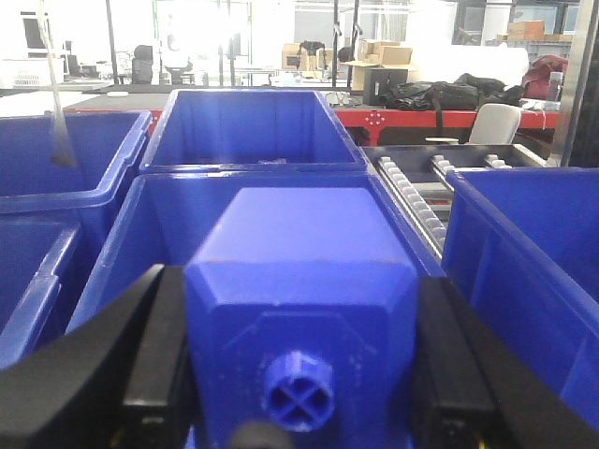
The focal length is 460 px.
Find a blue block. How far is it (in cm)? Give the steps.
Position in the image: (302, 278)
Opposite edges: (188, 318), (415, 318)
Size in pixels = 415 − 188 = 227 px
Real size ≈ 4.1 cm
Depth = focal length × real size ÷ size in pixels = 460 × 4.1 ÷ 227 = 8.3 cm
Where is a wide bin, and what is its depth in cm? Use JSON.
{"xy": [215, 130], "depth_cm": 106.0}
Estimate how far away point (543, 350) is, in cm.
48.3
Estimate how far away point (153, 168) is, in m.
0.679
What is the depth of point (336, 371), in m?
0.080
